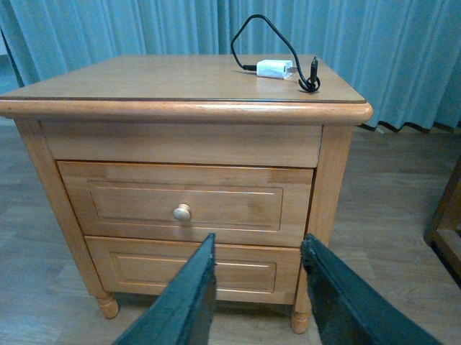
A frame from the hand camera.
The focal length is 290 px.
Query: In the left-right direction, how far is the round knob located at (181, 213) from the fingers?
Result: 8.0 centimetres left
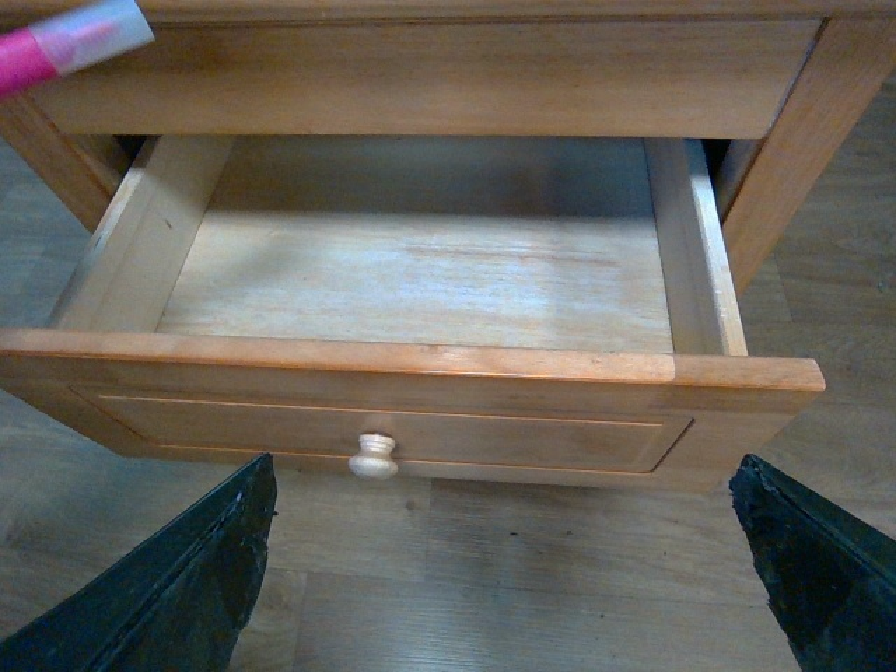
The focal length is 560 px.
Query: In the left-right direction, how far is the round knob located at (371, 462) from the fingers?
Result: 4.5 centimetres left
